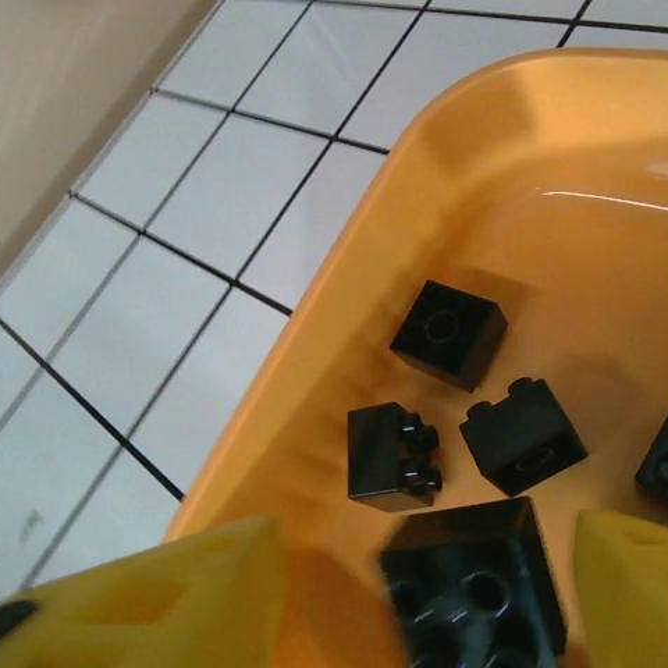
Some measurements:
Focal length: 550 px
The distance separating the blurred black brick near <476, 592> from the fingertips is 2 cm.
